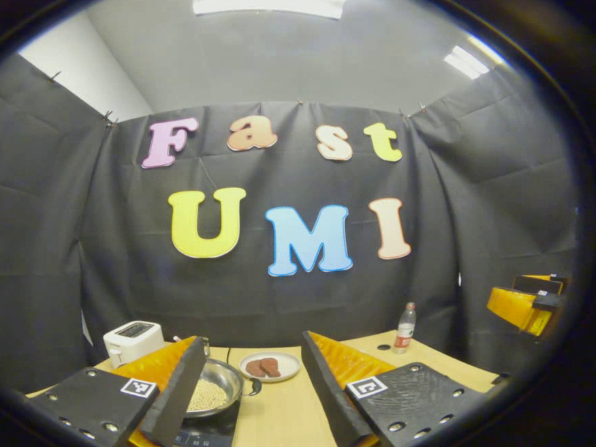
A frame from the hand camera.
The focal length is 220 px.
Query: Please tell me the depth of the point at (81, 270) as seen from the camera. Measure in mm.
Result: 647 mm
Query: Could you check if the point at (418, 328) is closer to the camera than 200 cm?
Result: yes
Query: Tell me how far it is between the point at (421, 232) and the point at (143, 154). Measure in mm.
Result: 1565 mm
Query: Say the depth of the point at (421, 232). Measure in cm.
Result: 103.7 cm
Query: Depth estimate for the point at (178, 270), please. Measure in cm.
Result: 82.2 cm
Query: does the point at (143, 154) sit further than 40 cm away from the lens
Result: yes
